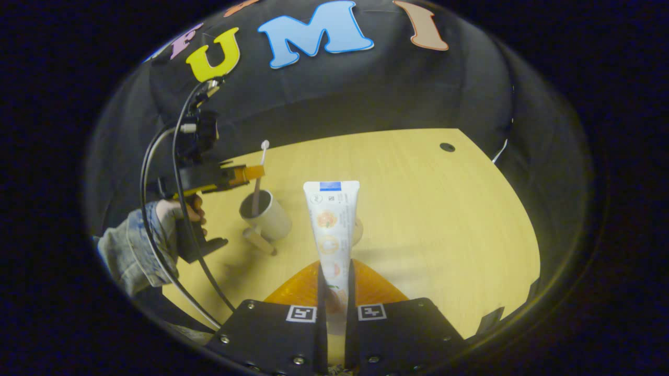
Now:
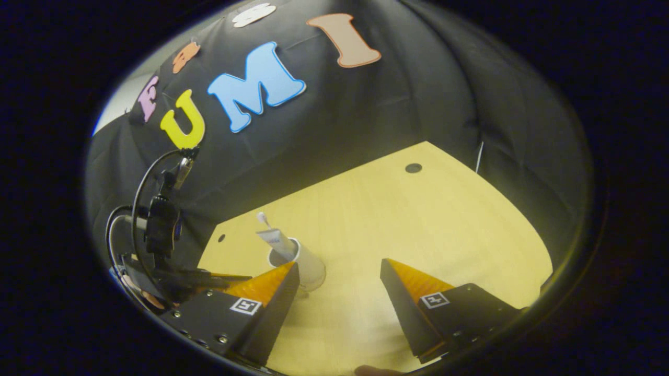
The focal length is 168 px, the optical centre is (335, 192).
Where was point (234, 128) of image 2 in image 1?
[274, 64]
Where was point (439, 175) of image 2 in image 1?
[466, 160]
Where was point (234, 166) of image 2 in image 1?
[261, 102]
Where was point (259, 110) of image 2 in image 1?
[312, 53]
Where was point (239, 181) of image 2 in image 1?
[260, 119]
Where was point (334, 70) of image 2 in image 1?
[405, 43]
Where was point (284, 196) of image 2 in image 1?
[306, 143]
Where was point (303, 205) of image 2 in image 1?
[330, 154]
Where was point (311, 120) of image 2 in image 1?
[365, 76]
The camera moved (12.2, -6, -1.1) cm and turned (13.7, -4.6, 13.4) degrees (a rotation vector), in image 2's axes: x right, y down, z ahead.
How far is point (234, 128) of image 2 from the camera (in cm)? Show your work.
Same point in image 1: (274, 64)
Lens distortion: too large to triangulate
Estimated depth ≈ 52.5 cm
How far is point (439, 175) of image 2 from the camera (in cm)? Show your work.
Same point in image 1: (466, 160)
Lens distortion: too large to triangulate
Estimated depth ≈ 40.5 cm
